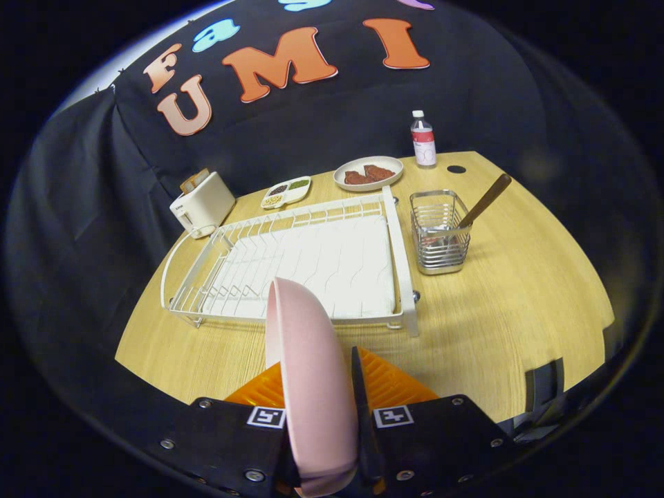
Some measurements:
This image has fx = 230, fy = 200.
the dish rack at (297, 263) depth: 386 millimetres.
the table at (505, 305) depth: 213 millimetres.
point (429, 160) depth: 508 millimetres.
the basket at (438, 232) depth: 232 millimetres.
